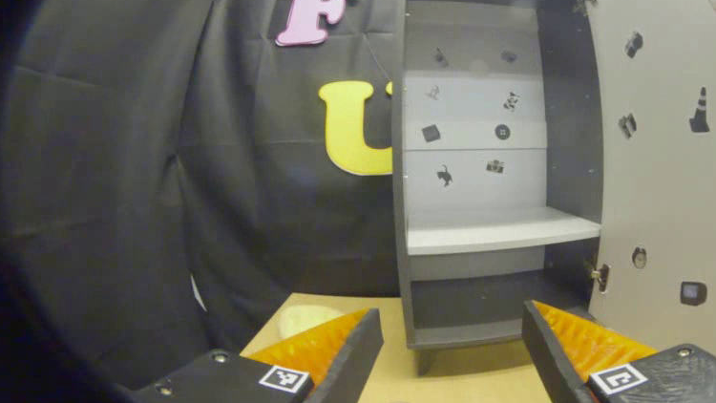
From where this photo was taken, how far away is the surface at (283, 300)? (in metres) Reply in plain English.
Relative to the camera, the surface at (283, 300) sits at a depth of 1.016 metres.
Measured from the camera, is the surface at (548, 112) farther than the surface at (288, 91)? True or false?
false
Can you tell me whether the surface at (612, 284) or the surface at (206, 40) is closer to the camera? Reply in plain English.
The surface at (612, 284) and the surface at (206, 40) differ in depth, and the closer of them is the surface at (612, 284).
